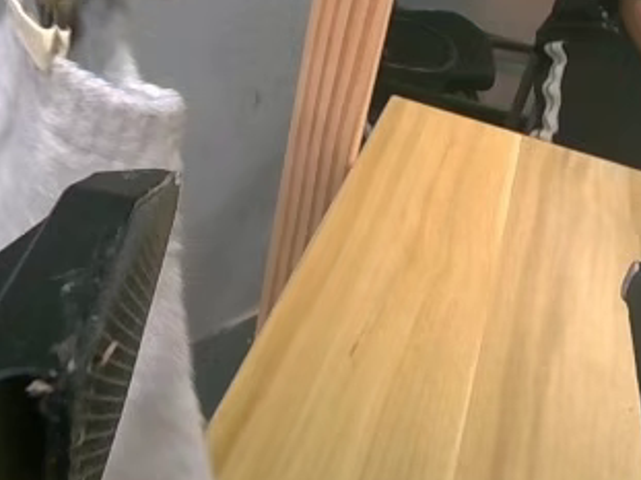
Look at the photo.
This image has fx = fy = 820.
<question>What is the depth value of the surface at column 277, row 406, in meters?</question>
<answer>The surface at column 277, row 406 sits about 0.333 meters away.</answer>
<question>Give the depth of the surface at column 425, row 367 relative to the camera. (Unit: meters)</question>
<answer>It's roughly 0.347 meters from the lens.</answer>
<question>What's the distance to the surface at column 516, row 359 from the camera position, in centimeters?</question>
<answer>It's roughly 34.8 centimeters from the lens.</answer>
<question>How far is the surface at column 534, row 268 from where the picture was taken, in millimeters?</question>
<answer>Around 394 millimeters.</answer>
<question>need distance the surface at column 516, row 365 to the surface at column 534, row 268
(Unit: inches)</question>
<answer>I'd say 2.6 inches.</answer>
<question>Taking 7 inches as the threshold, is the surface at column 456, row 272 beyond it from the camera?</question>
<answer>yes</answer>
